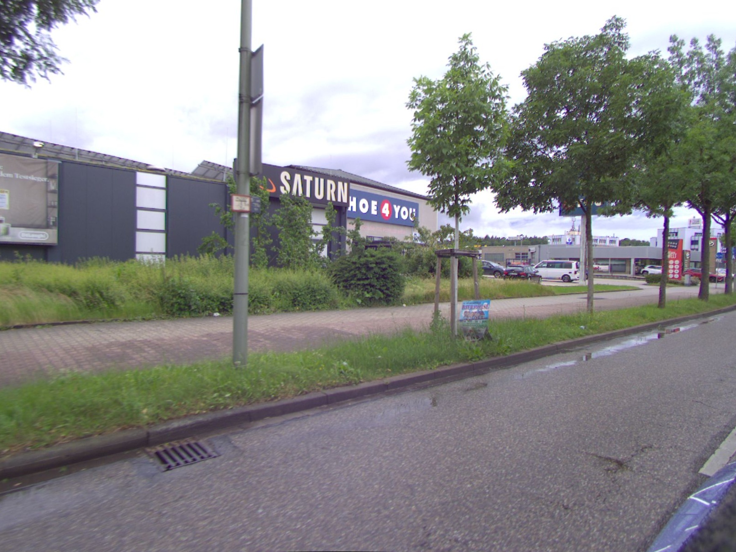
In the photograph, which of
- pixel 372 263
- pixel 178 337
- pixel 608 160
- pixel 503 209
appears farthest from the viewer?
pixel 372 263

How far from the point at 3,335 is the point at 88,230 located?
12.6m

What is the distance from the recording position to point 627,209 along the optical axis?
17421mm

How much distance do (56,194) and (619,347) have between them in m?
19.6

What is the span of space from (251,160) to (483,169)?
3.98m

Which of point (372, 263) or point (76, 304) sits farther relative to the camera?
point (372, 263)

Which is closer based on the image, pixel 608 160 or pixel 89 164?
pixel 608 160

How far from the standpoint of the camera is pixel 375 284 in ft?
50.4

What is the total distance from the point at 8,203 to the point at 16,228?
93 cm

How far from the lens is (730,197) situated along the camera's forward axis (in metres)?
26.2

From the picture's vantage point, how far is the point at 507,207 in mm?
13625

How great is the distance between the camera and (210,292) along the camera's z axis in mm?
11296

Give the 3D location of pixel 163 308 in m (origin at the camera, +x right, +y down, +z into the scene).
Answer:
(-4.85, 0.74, 10.53)

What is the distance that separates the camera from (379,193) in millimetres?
56984

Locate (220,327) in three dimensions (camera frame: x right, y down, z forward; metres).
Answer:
(-3.06, 1.03, 9.26)

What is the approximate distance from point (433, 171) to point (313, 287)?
625 centimetres

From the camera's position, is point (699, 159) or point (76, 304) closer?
point (76, 304)

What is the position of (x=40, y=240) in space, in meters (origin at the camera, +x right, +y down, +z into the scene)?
(-12.76, -1.34, 16.98)

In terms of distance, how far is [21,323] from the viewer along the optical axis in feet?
27.8

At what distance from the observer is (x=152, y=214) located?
810 inches

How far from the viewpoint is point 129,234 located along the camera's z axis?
19.7 m

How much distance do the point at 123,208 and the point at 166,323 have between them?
12534mm

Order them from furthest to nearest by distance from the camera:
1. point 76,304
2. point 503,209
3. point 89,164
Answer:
point 89,164 → point 503,209 → point 76,304
